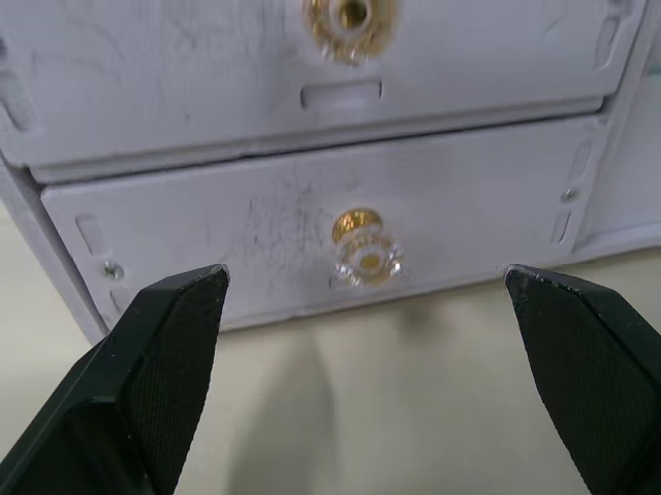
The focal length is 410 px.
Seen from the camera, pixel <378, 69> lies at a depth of 9.2 centimetres.
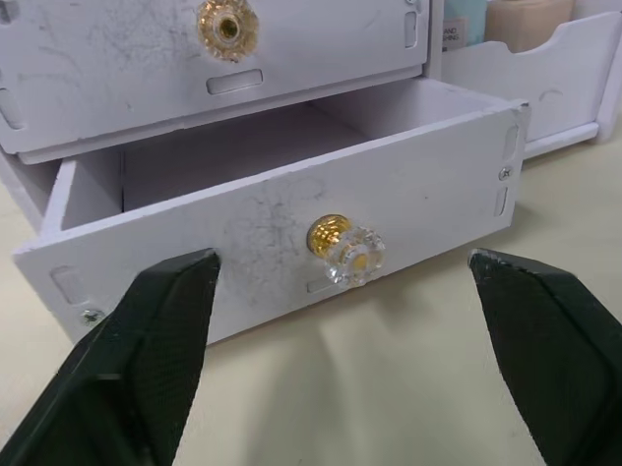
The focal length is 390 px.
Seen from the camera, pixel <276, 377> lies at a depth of 12.5 centimetres.
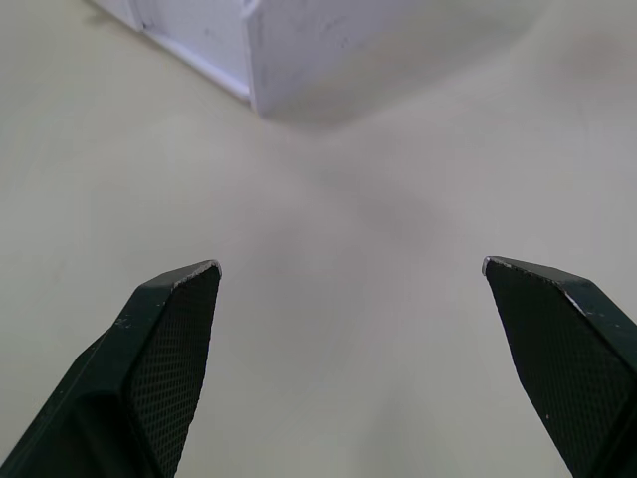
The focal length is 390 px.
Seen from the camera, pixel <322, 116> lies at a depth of 25.0 centimetres.
